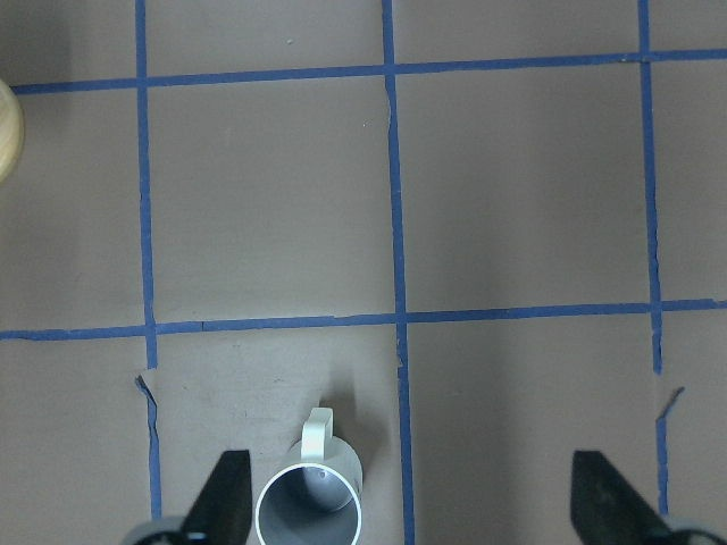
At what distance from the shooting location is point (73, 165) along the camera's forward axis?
1.667 feet

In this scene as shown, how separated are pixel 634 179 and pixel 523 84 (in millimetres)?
139

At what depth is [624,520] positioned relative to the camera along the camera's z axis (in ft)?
0.378

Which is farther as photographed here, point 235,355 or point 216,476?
point 235,355

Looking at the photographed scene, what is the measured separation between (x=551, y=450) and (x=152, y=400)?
38.2cm

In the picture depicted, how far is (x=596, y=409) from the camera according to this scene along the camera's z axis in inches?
19.53

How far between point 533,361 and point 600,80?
27.5 centimetres

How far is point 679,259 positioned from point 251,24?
1.527 ft

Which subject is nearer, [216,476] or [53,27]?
[216,476]

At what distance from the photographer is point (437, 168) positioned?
1.646 ft

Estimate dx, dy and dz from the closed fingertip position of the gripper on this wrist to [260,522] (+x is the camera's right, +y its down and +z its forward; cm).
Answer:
(-9.5, 13.6, 24.9)

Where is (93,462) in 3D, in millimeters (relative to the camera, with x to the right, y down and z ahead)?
(-262, 181, 505)

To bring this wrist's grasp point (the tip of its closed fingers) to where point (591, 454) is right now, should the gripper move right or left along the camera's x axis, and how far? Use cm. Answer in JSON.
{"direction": "right", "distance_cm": 4.7}

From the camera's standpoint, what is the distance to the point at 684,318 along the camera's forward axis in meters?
0.496

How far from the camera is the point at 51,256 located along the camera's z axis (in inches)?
19.98

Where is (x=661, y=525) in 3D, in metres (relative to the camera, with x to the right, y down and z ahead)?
(0.063, 0.054, 0.113)

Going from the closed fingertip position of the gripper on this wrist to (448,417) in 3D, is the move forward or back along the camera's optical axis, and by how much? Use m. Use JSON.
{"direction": "forward", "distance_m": 0.339}

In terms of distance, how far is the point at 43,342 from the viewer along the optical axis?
50.7 cm

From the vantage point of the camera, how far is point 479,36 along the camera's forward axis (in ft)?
1.649

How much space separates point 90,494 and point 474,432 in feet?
1.222

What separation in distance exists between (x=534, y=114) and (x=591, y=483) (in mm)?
434

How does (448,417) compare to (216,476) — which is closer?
(216,476)

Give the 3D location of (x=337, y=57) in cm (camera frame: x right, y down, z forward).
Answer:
(-2.7, -20.8, 50.5)

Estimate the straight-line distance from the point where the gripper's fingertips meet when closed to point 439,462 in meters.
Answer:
0.364

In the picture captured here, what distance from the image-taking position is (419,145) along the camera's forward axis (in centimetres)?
50.2
